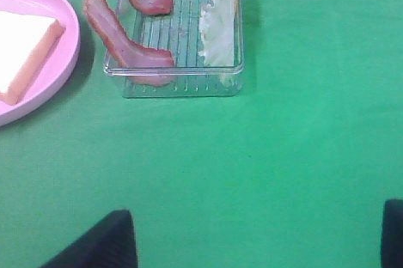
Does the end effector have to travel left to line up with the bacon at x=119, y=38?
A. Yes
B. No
A
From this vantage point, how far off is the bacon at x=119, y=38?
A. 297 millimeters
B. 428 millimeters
B
